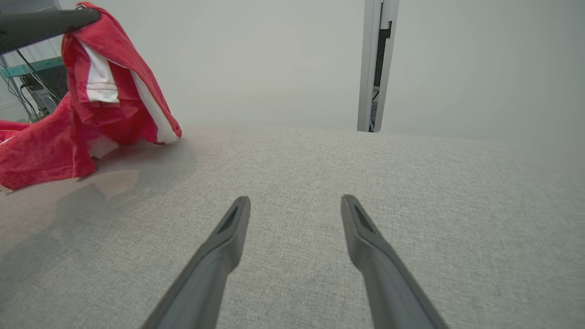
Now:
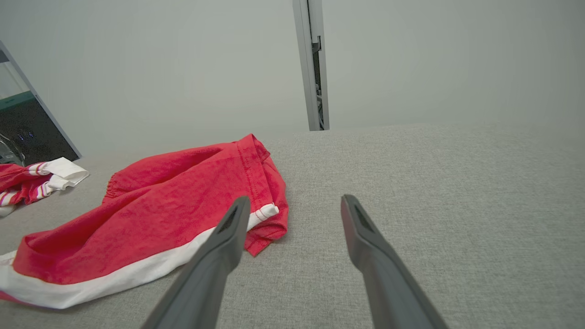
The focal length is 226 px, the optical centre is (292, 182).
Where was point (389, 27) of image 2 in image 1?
[479, 19]
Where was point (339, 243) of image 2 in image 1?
hidden
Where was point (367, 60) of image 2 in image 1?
[443, 56]
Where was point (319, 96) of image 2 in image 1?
[376, 87]
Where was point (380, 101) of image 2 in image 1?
[448, 106]
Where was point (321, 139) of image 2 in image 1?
[386, 145]
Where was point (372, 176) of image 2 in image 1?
[465, 211]
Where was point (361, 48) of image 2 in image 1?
[439, 41]
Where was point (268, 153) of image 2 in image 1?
moved
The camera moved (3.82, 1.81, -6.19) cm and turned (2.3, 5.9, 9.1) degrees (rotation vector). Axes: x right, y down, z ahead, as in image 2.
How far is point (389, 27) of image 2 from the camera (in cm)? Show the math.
Same point in image 1: (479, 19)
Lens distortion: too large to triangulate
Depth by eye ≈ 54.4 cm
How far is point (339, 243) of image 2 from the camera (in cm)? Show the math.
Same point in image 1: hidden, so can't triangulate
Depth by eye ≈ 19.9 cm
